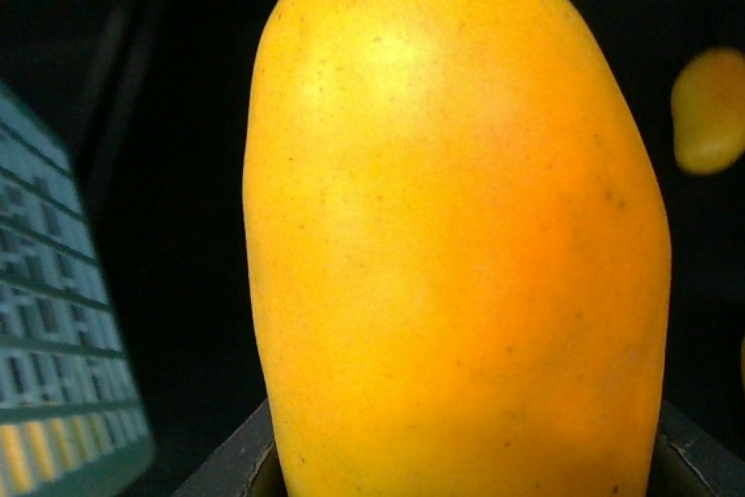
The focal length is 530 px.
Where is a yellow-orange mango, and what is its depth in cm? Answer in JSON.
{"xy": [453, 267], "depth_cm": 5.9}
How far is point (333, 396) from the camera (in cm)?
6.3
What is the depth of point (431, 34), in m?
0.06
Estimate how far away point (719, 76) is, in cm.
42.6
